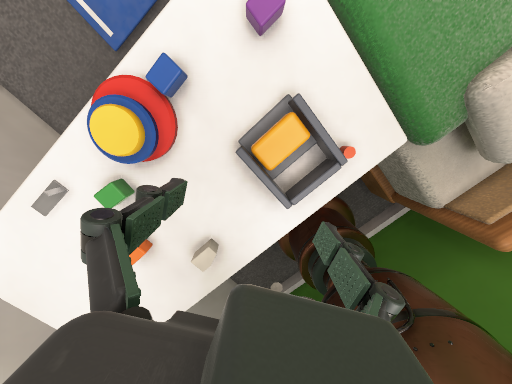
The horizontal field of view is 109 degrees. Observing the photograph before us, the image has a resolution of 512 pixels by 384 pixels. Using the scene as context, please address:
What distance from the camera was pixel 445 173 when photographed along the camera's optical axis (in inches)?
29.43

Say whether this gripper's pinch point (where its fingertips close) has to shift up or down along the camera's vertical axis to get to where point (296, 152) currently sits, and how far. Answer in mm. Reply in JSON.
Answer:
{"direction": "up", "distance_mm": 94}

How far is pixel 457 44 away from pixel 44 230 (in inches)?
44.43

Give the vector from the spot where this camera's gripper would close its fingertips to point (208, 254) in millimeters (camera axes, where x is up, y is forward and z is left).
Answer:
(-107, 207, 95)

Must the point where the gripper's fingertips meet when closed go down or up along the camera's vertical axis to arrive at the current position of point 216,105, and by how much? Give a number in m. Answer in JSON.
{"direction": "up", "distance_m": 0.173}

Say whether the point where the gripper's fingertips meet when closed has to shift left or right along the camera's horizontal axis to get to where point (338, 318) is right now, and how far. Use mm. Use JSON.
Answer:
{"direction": "right", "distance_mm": 16}

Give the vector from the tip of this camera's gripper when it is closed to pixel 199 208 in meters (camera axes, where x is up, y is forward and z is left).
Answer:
(-0.013, 0.212, 0.115)

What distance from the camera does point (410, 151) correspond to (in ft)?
2.366

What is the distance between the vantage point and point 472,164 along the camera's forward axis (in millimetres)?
740

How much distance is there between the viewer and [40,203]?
1.192ft

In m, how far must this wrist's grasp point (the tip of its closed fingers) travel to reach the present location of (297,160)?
0.221

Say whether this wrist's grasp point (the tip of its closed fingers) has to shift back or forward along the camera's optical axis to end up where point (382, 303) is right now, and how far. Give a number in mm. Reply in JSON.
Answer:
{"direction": "back", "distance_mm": 75}

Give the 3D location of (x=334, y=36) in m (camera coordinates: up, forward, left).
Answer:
(0.252, 0.299, -0.127)

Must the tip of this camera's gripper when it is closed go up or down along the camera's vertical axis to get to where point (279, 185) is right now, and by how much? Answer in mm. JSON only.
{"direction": "up", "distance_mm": 34}

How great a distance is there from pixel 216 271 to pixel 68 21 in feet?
4.831

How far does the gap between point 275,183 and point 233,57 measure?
223mm

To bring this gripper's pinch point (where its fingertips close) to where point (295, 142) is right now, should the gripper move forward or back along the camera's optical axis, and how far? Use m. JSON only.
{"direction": "forward", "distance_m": 0.133}

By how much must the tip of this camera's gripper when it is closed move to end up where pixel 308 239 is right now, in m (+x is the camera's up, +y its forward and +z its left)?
(-0.210, 0.724, -0.258)

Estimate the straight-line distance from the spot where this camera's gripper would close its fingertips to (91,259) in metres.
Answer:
0.115

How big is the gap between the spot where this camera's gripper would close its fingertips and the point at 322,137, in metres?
0.201
